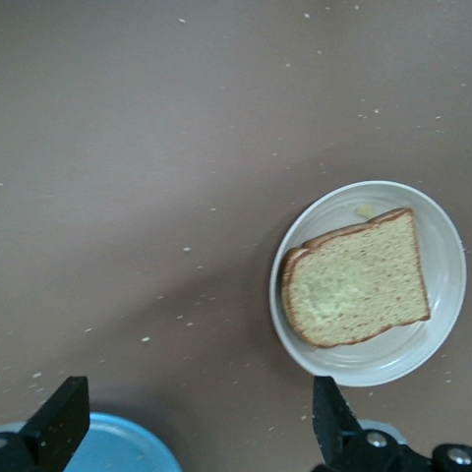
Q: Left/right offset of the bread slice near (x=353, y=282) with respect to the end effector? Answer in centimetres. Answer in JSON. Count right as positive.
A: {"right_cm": 12.9}
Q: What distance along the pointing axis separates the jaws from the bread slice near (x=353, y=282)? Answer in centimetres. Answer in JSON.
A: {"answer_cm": 19.4}
